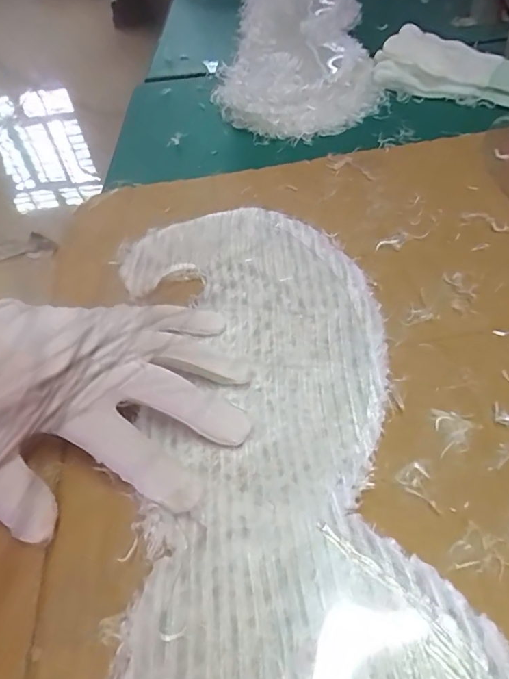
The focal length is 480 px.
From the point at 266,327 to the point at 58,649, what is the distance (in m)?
0.18

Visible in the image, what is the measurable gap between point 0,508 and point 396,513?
0.17 meters

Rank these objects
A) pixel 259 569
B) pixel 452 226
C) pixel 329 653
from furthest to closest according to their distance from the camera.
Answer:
1. pixel 452 226
2. pixel 259 569
3. pixel 329 653

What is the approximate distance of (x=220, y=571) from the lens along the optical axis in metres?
0.20

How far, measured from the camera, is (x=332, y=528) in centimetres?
20.5

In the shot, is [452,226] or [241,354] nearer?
[241,354]

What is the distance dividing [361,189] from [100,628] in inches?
12.44

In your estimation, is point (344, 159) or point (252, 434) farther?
point (344, 159)

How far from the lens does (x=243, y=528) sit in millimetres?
211

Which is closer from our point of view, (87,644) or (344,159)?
(87,644)

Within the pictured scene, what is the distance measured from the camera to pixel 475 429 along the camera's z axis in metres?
0.23

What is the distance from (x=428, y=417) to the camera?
23.4cm

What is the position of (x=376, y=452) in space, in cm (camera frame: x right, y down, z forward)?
(5.7, 5.2, 22.3)

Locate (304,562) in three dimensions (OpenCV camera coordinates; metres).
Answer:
(0.021, 0.090, 0.199)

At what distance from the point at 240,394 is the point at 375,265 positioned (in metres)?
0.12

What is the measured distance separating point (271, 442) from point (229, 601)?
2.78 inches

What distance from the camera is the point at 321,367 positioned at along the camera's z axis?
0.853 feet

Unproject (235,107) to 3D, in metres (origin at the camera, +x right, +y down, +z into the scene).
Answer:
(-0.019, -0.223, 0.448)

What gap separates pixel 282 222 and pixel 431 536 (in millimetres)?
219

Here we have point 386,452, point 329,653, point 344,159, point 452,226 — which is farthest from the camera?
point 344,159

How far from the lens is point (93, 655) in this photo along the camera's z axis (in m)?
0.19

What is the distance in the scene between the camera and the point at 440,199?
337mm

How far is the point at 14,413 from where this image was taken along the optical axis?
237 millimetres
